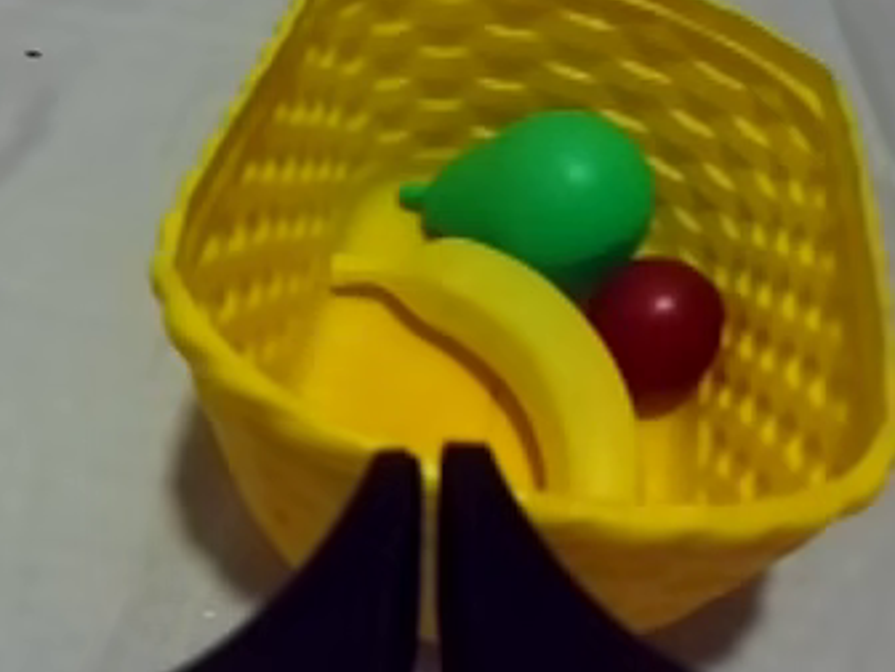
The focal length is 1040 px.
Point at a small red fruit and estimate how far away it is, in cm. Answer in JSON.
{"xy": [656, 305], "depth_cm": 32.4}
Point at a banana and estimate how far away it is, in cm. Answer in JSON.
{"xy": [470, 289], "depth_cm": 32.8}
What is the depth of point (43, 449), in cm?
28.7
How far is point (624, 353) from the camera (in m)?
0.323
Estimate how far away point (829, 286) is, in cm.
29.3
